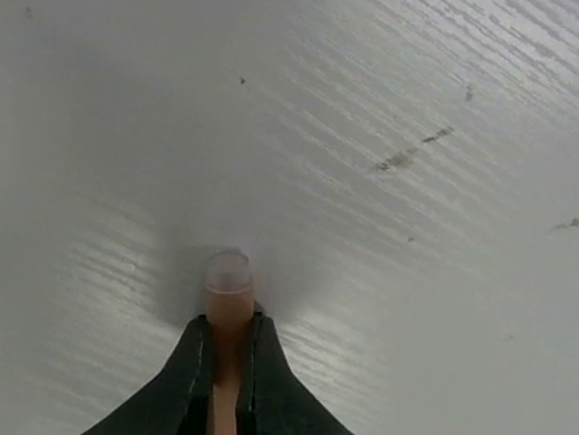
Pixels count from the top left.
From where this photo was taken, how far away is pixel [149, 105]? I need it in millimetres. The depth is 130 mm.
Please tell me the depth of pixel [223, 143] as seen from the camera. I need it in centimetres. Around 13.4 cm.
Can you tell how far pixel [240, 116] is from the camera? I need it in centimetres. 13.2 cm, roughly.
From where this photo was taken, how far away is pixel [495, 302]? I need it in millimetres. I'd estimate 152 mm.
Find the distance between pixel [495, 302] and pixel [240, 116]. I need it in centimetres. Estimated: 7.8 cm.
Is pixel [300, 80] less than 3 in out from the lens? No.
